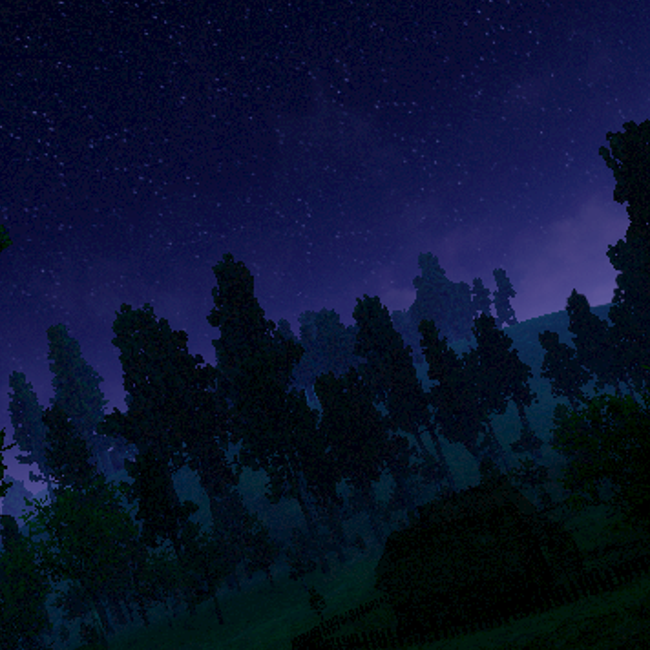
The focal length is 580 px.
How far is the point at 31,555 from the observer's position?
69781 mm

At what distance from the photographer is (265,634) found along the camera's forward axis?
64.6 meters

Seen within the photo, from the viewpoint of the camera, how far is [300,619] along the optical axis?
66.2 meters

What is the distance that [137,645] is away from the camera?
7240 centimetres

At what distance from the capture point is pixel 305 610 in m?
70.2

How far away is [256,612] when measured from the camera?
75806 millimetres

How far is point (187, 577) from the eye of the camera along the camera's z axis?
75619 mm

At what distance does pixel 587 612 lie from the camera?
1352 inches
